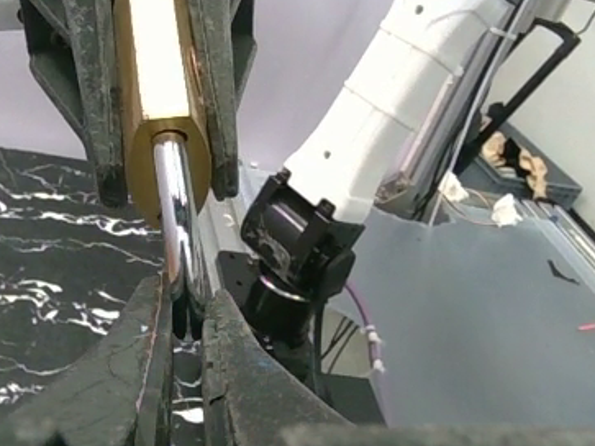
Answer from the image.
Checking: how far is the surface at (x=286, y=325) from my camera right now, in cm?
59.1 cm

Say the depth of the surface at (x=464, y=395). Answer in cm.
66.9 cm

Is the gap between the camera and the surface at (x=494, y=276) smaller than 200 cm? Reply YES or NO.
YES

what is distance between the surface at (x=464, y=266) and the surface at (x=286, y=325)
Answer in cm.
34.4 cm

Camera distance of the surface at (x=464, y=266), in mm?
867 mm

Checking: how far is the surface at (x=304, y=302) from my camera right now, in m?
0.579 m

